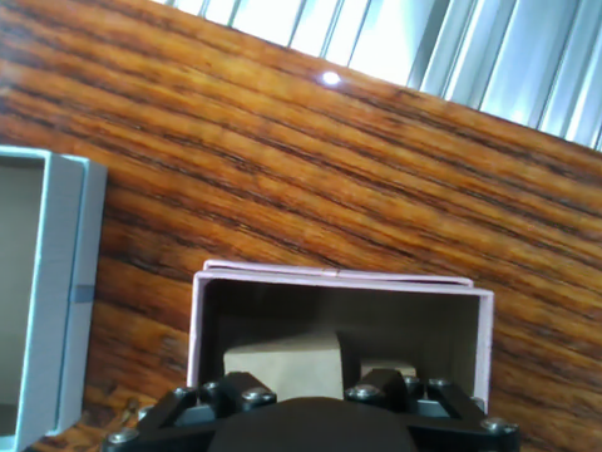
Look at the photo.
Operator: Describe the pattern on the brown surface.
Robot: It has dark, streaky wood-grain lines running across it.
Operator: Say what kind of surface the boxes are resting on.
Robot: They are resting on a shiny brown wooden surface, like a tabletop.
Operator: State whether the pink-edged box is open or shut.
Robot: Open at the top
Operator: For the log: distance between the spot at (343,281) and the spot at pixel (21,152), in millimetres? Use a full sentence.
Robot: Taking depth into account, the spot at (343,281) and the spot at pixel (21,152) are 161 mm apart.
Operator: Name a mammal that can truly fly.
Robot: A bat
